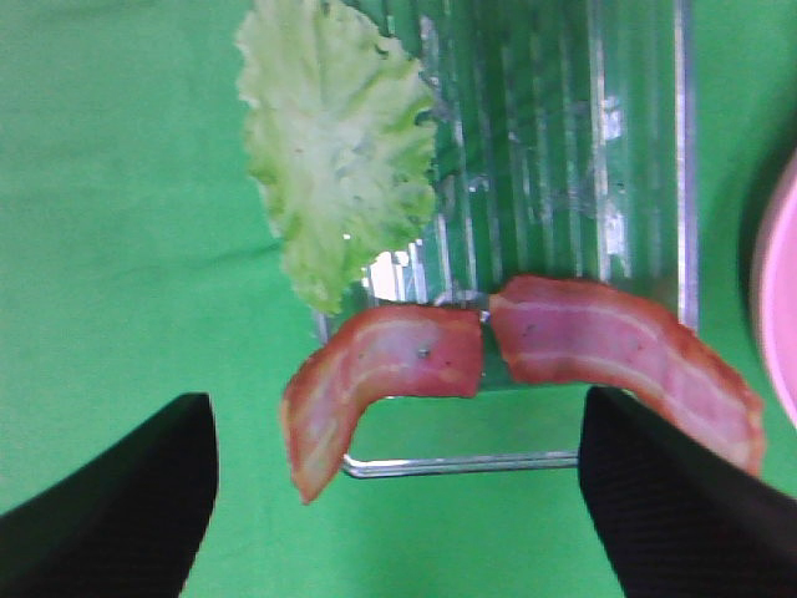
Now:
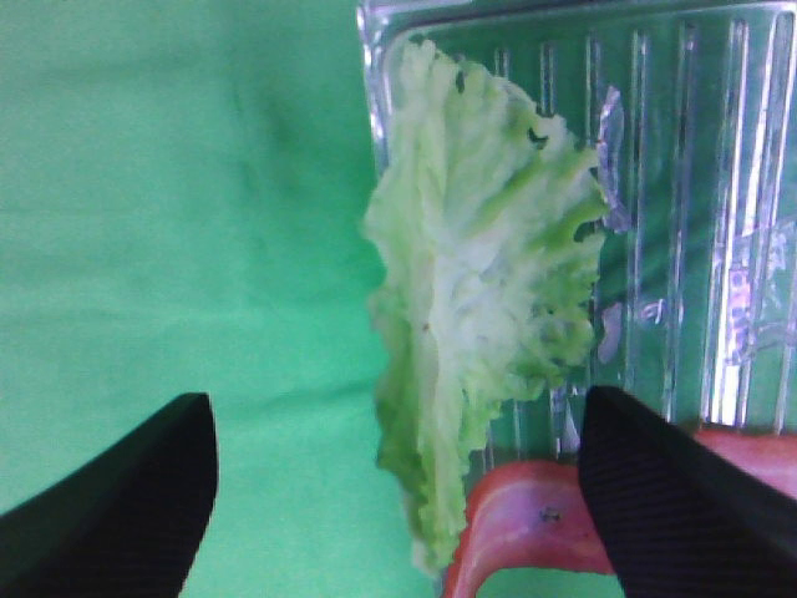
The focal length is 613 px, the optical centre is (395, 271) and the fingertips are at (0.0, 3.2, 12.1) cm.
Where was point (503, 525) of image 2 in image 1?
[387, 356]
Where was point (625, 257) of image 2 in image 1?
[452, 141]
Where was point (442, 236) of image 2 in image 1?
[321, 114]
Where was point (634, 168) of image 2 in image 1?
[450, 75]
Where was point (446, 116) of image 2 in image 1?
[315, 27]
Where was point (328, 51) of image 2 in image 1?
out of view
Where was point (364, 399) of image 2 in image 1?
[281, 257]
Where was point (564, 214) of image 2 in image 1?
[407, 107]
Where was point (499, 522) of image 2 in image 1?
[383, 353]
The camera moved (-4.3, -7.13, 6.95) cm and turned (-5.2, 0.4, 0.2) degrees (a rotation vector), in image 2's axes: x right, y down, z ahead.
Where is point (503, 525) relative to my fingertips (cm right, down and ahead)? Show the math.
Match in image 1: (387, 356)
Lens distortion: small
Corrected for the turn = (387, 356) rotated by (5.2, -0.4, -0.2) degrees = (383, 300)
Shift in y = 300 - 525 = -225 px
Pixels from centre = 300 - 271 = 29 px
Depth = (focal length * move down - pixels from centre * move ahead) / shift = (613 * (-7.13) - 29 * 6.95) / (-225) = (-4370.69 - 201.55) / (-225) = -4572.24 / (-225) = 20.3 cm
Right of the camera = (x - centre x) * depth / focal length = (503 - 395) * 20.3 / 613 = 3.6 cm
Down from the camera = (y - centre y) * depth / focal length = (525 - 271) * 20.3 / 613 = 8.4 cm
Offset = (right, down, depth) - fingertips = (3.6, 8.4, 20.3) - (0.0, 3.2, 12.1) = (3.6, 5.2, 8.2) cm
If I closed now, would that point be between the fingertips? no
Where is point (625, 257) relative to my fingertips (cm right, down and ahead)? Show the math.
Match in image 1: (452, 141)
Lens distortion: small
Corrected for the turn = (452, 141) rotated by (5.2, -0.4, -0.2) degrees = (448, 81)
Shift in x = 448 - 625 = -177 px
Pixels from centre = 448 - 395 = 53 px
Depth = (focal length * move right - pixels from centre * move ahead) / shift = (613 * (-4.3) - 53 * 6.95) / (-177) = (-2635.9 - 368.35) / (-177) = -3004.25 / (-177) = 17.0 cm
Right of the camera = (x - centre x) * depth / focal length = (625 - 395) * 17.0 / 613 = 6.4 cm
Down from the camera = (y - centre y) * depth / focal length = (257 - 271) * 17.0 / 613 = -0.4 cm
Offset = (right, down, depth) - fingertips = (6.4, -0.4, 17.0) - (0.0, 3.2, 12.1) = (6.4, -3.6, 4.9) cm
If I closed now, would that point be between the fingertips? no
